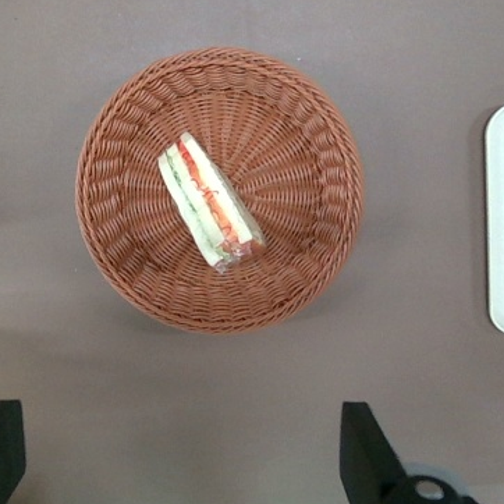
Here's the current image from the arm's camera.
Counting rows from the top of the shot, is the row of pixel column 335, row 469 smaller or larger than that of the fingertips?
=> larger
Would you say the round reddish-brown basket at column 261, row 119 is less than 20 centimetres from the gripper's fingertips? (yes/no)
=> no
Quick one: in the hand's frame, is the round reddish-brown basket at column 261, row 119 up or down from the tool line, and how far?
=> up by 10.7 centimetres
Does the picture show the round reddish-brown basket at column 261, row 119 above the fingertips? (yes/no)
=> yes
